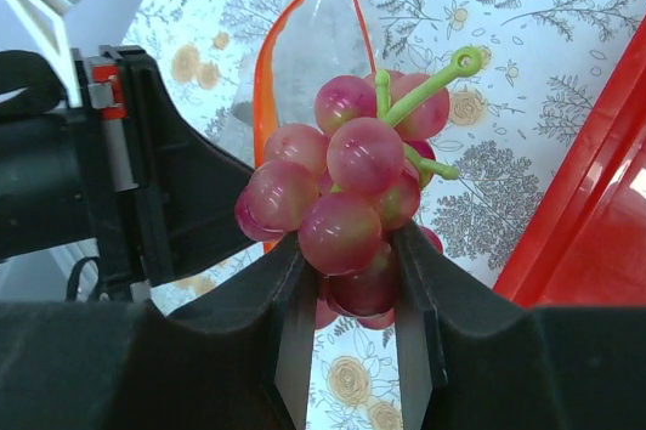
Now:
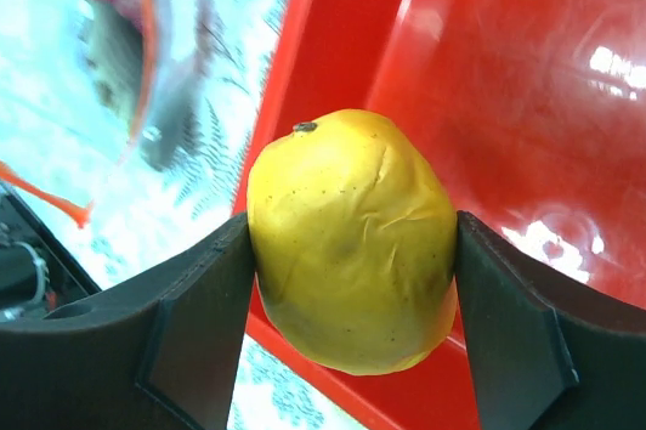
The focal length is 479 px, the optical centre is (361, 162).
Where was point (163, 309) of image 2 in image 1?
on the gripper
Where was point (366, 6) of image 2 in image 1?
[588, 194]
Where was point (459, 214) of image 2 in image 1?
on the gripper
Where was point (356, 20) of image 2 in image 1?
[581, 206]
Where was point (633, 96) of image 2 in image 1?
out of view
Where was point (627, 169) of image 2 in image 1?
out of view
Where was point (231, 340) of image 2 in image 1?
on the gripper
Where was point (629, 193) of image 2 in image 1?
out of view
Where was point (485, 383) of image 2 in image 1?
on the gripper
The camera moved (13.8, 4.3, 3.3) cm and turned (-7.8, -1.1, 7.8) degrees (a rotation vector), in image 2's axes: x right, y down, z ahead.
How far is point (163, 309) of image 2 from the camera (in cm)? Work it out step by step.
Match in image 1: it moves with the camera, so can't triangulate
Depth by eye ≈ 7.7 cm
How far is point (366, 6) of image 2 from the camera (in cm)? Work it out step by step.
Match in image 1: (588, 194)
Lens distortion: small
With the camera's turn undone = (588, 194) rotated by (7.8, 1.1, -7.8) degrees = (598, 97)
Disparity in x = 598 - 366 = 232 px
Pixels from centre = 598 - 361 = 237 px
Depth = (focal length · move right - pixels from centre · move ahead) / disparity = (479 · 13.8 - 237 · 3.3) / 232 = (6610.2 - 782.1) / 232 = 5828.1 / 232 = 25.1 cm
